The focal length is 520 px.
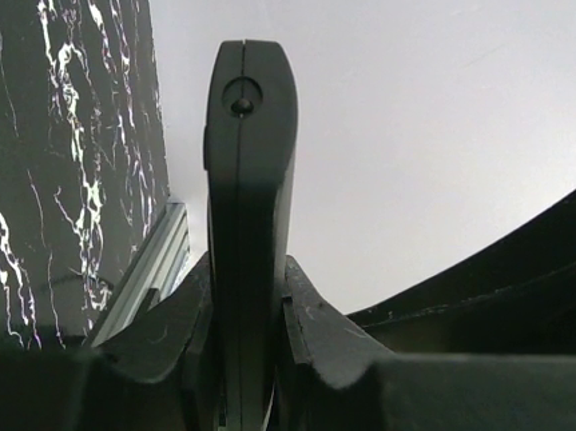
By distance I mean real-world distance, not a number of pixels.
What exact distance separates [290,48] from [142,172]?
26.2 centimetres

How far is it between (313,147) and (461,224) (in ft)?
0.811

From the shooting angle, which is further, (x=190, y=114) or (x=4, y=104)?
(x=190, y=114)

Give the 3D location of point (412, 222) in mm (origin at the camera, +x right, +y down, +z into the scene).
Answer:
(180, 9, 773)

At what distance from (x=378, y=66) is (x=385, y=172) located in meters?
0.149

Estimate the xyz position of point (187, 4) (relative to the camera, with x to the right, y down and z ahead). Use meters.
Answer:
(-0.127, -0.267, 0.642)

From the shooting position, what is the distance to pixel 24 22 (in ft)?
0.996

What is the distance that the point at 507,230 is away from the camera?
2.553ft

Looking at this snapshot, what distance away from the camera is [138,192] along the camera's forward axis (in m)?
0.541

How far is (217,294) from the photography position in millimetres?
90

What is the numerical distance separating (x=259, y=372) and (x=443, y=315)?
7.6 centimetres

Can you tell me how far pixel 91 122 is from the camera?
410 mm

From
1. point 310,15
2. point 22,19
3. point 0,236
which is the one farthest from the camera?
point 310,15

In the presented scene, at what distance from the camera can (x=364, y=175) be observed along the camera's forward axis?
0.744 metres

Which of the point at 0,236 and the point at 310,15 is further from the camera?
the point at 310,15

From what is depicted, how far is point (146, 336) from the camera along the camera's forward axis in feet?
0.279

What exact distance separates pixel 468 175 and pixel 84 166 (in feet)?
1.761

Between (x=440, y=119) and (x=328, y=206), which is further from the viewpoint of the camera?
(x=328, y=206)

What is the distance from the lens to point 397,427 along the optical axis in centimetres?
3.6

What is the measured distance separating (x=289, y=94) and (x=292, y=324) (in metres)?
0.041

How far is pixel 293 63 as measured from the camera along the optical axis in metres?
0.675

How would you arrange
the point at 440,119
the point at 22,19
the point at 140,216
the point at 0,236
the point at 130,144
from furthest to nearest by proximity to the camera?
the point at 440,119 > the point at 140,216 > the point at 130,144 > the point at 22,19 > the point at 0,236

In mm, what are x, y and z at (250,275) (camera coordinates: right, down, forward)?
(-6, 10, 85)
